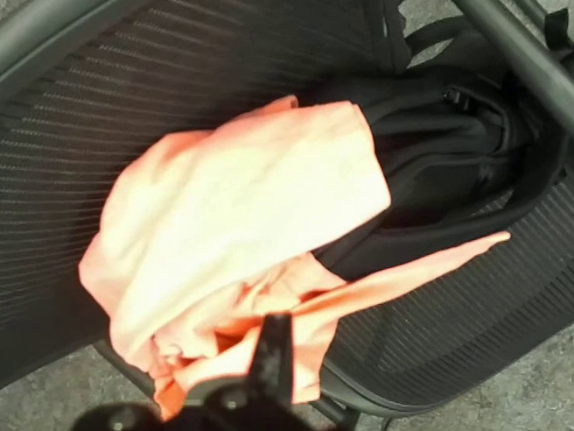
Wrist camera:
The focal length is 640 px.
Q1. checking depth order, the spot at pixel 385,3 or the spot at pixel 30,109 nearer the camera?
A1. The spot at pixel 30,109

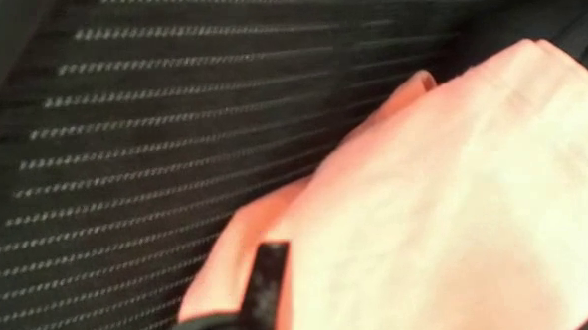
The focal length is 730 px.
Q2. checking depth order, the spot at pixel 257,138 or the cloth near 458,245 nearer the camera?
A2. The cloth near 458,245

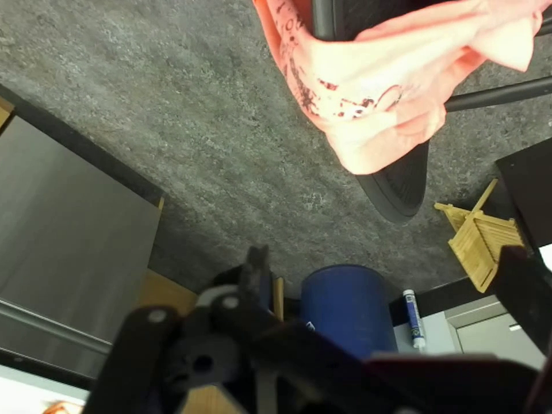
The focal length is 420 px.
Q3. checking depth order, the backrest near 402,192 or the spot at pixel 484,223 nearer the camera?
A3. The backrest near 402,192

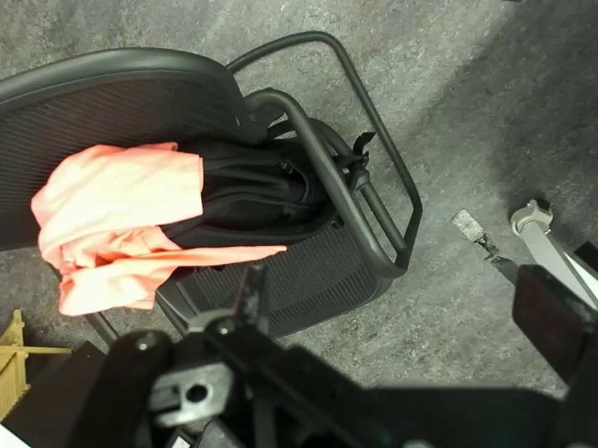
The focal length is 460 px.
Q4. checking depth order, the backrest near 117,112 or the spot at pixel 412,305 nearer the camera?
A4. The backrest near 117,112

